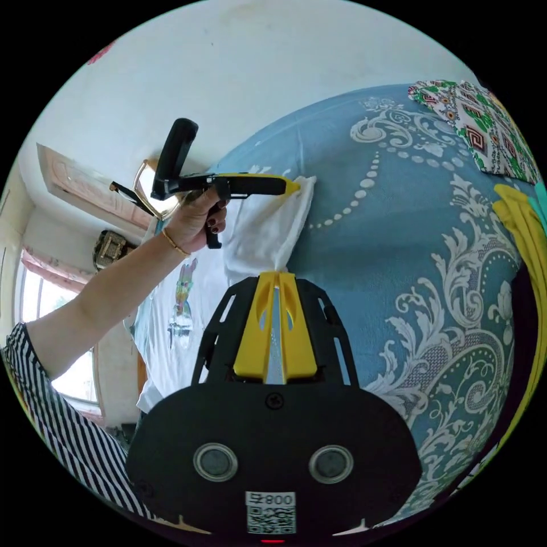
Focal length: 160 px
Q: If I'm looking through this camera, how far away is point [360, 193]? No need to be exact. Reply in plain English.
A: I'd say 0.18 m.
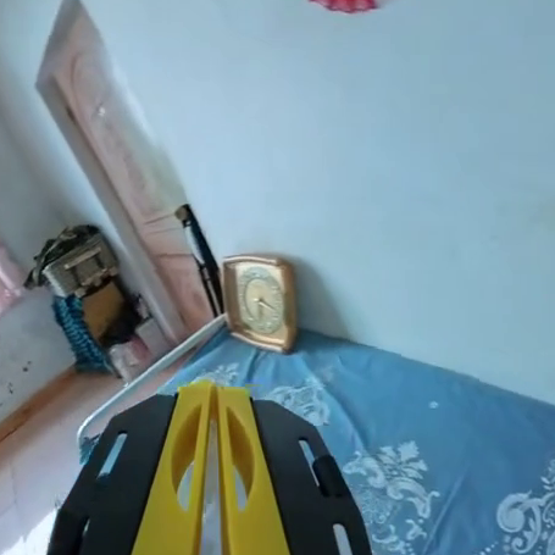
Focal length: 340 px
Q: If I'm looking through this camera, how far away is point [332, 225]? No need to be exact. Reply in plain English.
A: I'd say 1.08 m.
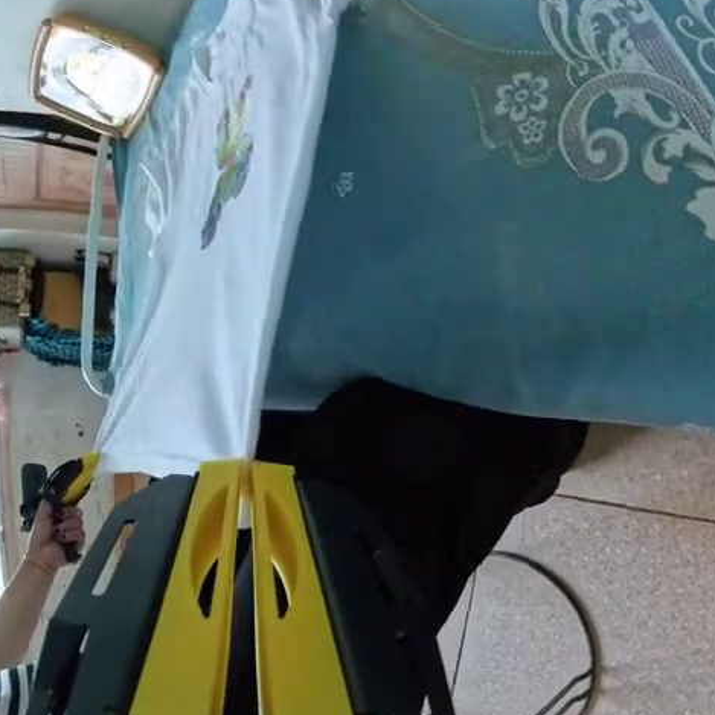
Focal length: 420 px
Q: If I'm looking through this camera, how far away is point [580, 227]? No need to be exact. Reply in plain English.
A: I'd say 0.22 m.
